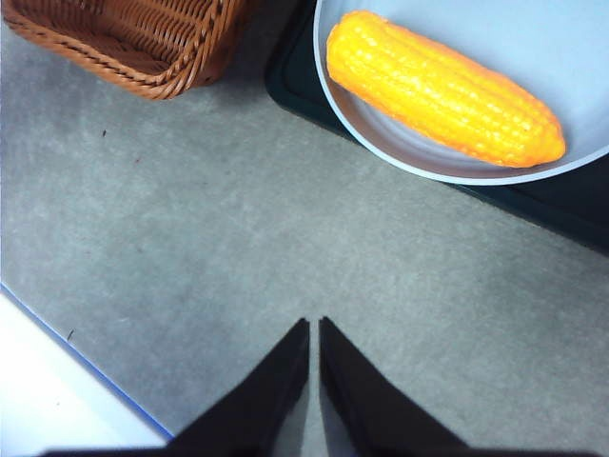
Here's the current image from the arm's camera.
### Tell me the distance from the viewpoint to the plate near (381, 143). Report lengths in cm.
around 24.3 cm

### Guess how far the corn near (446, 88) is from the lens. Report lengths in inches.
around 8.4 in

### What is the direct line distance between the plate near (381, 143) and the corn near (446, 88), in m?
around 0.046 m

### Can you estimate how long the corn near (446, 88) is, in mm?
around 135 mm

